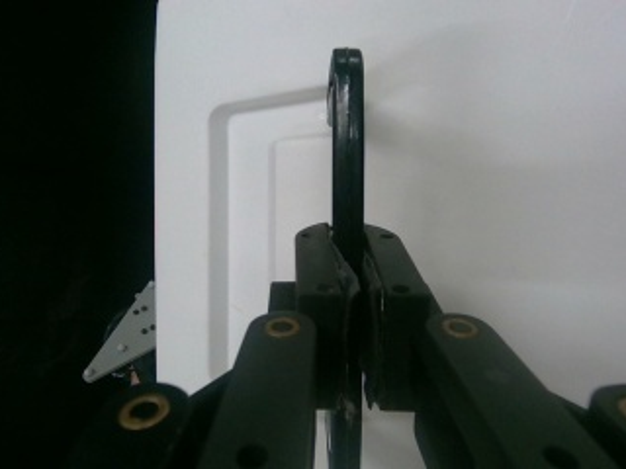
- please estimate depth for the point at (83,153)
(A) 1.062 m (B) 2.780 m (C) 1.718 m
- A
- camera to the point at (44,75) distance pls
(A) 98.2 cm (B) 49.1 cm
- A
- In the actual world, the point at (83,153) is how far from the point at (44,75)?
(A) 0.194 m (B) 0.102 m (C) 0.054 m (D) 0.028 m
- A
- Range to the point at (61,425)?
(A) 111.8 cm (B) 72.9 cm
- A
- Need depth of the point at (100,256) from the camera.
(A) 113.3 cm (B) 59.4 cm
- A
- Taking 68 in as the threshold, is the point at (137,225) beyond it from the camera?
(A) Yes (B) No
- B
